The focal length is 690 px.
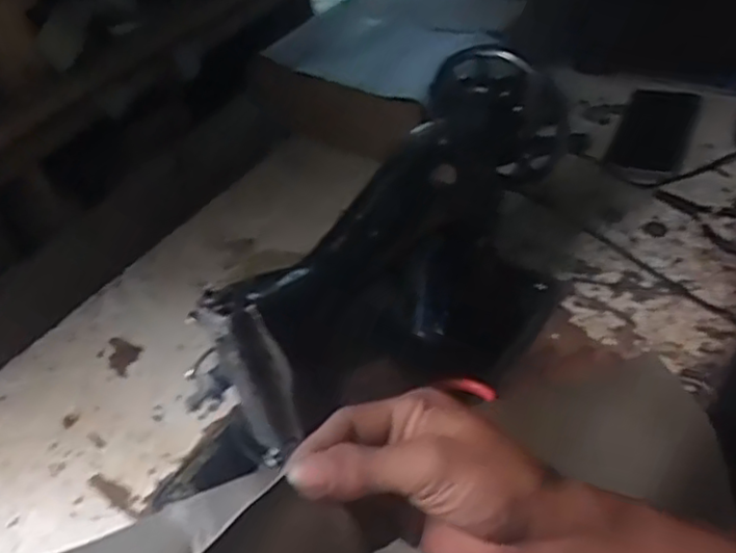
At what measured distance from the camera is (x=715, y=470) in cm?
50.8

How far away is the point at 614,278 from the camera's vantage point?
0.654 meters

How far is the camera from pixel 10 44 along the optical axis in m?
0.750

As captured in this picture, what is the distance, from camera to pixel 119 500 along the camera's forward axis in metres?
0.554

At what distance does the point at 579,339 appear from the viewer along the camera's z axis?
1.995 feet

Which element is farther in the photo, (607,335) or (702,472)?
(607,335)

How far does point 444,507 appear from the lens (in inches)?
12.63

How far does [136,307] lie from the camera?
0.711m

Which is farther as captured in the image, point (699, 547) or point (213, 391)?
point (213, 391)

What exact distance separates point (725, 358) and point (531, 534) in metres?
0.337

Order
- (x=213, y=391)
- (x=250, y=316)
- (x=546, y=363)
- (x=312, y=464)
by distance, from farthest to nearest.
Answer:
1. (x=546, y=363)
2. (x=213, y=391)
3. (x=250, y=316)
4. (x=312, y=464)

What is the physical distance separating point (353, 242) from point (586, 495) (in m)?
0.235

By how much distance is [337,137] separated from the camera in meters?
0.852

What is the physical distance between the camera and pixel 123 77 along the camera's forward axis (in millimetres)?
907

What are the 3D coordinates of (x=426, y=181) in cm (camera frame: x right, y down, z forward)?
(4.4, -7.1, 51.9)

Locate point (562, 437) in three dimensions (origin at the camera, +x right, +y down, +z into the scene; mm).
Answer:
(151, 124, 538)

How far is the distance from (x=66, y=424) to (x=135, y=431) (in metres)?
0.070

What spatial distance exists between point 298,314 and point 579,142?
18.95 inches

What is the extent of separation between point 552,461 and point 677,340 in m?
0.162

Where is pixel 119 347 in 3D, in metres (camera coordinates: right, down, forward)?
(-0.244, 0.070, 0.680)

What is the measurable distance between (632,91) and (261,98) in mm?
462

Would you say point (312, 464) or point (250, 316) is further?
point (250, 316)

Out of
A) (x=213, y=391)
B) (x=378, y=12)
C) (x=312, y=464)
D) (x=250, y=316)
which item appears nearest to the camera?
(x=312, y=464)
